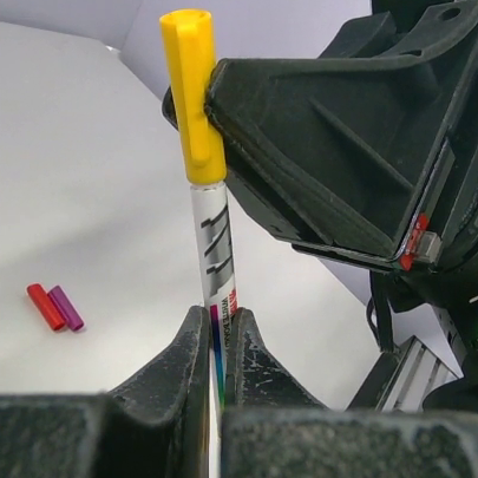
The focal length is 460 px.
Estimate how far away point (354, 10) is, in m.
0.627
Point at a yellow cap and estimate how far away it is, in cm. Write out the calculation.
Position in the image: (188, 27)
Edges: (184, 9), (211, 183)
Apparent span = sqrt((211 - 184)^2 + (183 - 9)^2) = 176 px
Physical span ≈ 4.3 cm
Distance from the camera = focal length * physical span / apparent span = 460 * 4.3 / 176 = 11.2 cm
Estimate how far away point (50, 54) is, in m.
0.669
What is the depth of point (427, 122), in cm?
15.9
